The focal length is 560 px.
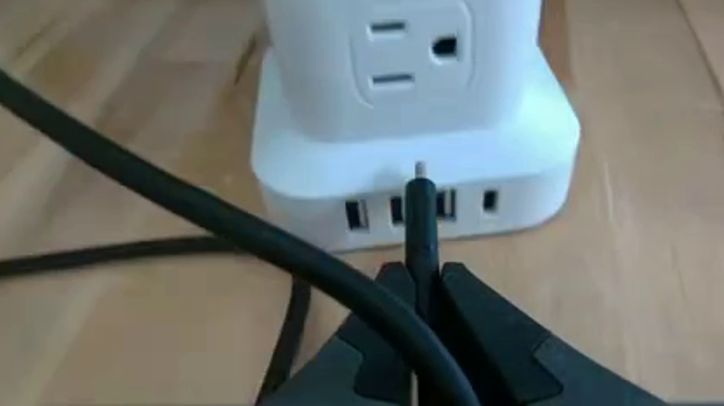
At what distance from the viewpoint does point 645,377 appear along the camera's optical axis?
0.12 metres

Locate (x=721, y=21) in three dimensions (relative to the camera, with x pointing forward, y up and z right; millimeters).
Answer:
(205, 68, 134)

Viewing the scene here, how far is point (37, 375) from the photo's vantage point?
5.19 inches

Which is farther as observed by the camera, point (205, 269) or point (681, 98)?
point (681, 98)

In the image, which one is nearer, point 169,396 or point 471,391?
point 471,391

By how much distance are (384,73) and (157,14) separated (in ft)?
0.59

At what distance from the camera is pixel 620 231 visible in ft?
0.47

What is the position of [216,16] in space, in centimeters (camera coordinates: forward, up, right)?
(24.9, 8.2, -6.4)

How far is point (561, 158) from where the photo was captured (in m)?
0.13

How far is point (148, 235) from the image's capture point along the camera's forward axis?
15.9 cm

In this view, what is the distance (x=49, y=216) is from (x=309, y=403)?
144 mm

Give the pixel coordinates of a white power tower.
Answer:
(417, 87)

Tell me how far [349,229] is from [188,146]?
7.5cm

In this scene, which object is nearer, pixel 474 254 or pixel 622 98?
pixel 474 254

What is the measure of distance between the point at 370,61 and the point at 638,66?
121 mm

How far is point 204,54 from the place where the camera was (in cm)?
22.6

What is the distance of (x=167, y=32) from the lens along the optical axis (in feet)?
0.80

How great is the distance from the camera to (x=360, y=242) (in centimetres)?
14.3

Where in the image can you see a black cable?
(78, 141)
